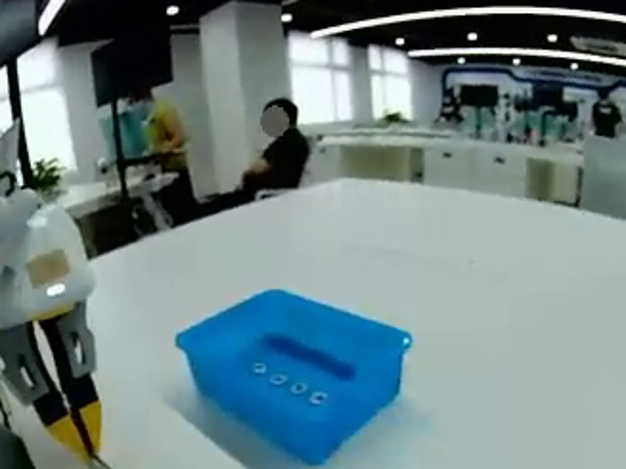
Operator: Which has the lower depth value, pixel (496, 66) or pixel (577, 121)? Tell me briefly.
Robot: Going with pixel (577, 121).
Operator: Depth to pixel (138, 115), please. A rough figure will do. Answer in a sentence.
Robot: I'd say 1.8 m.
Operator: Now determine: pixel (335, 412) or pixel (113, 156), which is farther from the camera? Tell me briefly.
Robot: Pixel (113, 156).
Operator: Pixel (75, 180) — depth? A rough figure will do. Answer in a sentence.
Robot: I'd say 3.7 m.
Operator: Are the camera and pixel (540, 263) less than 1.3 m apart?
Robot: yes
